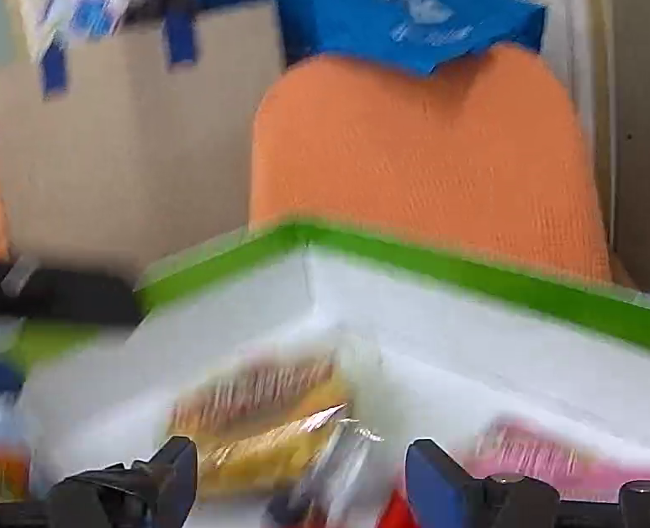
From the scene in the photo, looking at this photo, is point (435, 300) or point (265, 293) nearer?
point (435, 300)

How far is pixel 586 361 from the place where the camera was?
0.826 feet

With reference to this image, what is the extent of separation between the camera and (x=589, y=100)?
34.35 inches

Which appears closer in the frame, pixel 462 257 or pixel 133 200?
pixel 462 257

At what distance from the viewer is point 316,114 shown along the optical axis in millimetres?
620

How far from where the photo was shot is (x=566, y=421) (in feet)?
0.867

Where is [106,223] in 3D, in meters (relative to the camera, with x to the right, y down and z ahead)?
(-0.279, -0.055, 0.770)

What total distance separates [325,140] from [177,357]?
33.5cm

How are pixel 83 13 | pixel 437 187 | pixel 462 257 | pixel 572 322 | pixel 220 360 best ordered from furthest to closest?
pixel 83 13 → pixel 437 187 → pixel 220 360 → pixel 462 257 → pixel 572 322

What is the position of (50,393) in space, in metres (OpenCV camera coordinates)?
(-0.142, 0.066, 0.297)

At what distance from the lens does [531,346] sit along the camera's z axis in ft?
0.900

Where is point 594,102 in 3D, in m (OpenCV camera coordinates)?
(0.409, -0.250, 0.873)

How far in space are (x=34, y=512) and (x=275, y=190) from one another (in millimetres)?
561

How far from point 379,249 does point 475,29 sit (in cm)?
40.5

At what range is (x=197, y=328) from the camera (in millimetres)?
354

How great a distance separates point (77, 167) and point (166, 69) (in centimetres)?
17.2

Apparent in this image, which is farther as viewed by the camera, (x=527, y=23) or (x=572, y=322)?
(x=527, y=23)

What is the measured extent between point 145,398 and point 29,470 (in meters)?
0.082

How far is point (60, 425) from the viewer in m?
0.303

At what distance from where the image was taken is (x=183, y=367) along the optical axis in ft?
1.150

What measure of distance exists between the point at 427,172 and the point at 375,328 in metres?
0.283

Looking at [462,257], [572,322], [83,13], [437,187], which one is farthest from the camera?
[83,13]

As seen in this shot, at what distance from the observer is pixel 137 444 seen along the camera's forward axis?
0.974 ft
